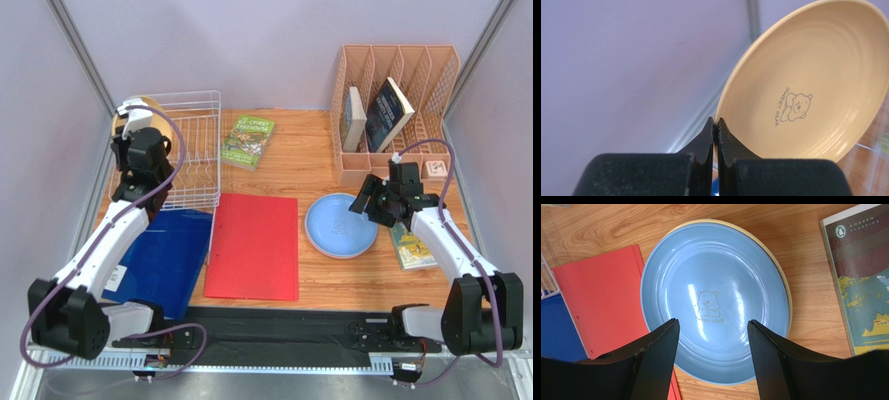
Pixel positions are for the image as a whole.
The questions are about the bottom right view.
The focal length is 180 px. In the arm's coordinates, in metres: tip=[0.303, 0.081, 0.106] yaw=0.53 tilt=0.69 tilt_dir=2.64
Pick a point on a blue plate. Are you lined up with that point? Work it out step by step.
Blue plate: pixel (712, 285)
Going straight down, the gripper lands at: (736, 298)
Error right in the picture ≈ -0.032 m
Error up in the picture ≈ 0.014 m
Picture right, in the arm's axes = (cos(yaw), sin(yaw)) = (cos(0.53), sin(0.53)) = (0.863, 0.506)
Picture up, in the arm's axes = (-sin(yaw), cos(yaw)) = (-0.506, 0.863)
Move = error right · picture right + error up · picture up = -0.032 · (0.863, 0.506) + 0.014 · (-0.506, 0.863) = (-0.035, -0.004) m
New position = tip + move = (0.303, 0.081) + (-0.035, -0.004) = (0.268, 0.077) m
Distance to move = √((-0.035)² + (-0.004)²) = 0.035 m
Lined up (within 0.02 m)? 0.035 ≥ 0.02, so no
